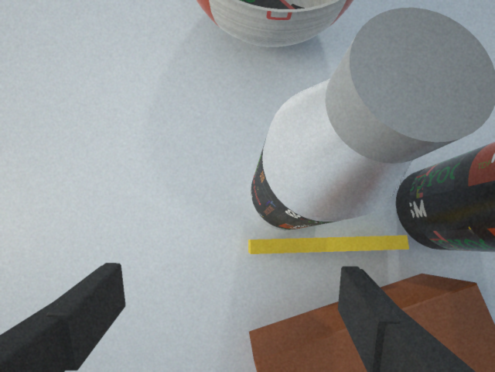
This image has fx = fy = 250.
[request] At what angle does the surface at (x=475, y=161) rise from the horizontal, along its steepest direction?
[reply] around 90 deg
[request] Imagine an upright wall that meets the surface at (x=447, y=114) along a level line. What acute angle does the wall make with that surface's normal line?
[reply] around 0 deg
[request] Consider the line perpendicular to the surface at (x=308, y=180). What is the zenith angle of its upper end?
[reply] around 66 deg
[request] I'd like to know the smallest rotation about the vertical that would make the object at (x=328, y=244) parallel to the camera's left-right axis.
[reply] around 2 deg
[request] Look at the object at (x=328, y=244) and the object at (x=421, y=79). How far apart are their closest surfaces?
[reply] around 6 mm
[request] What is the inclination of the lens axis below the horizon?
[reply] around 77 deg
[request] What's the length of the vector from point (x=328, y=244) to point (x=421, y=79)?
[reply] around 122 mm
